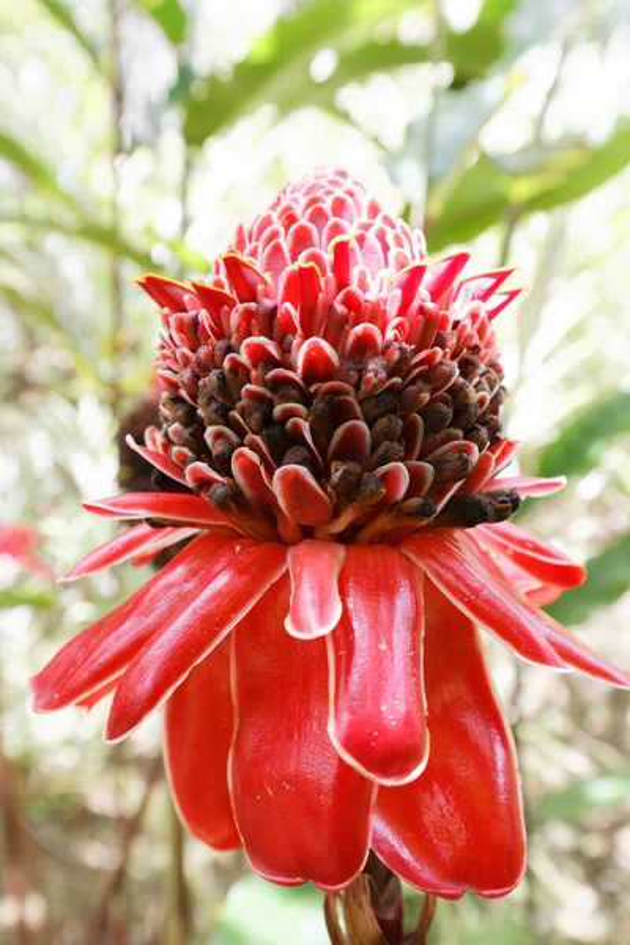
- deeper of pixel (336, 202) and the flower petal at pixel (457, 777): pixel (336, 202)
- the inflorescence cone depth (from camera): 23.4 cm
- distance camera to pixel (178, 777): 24.9 cm
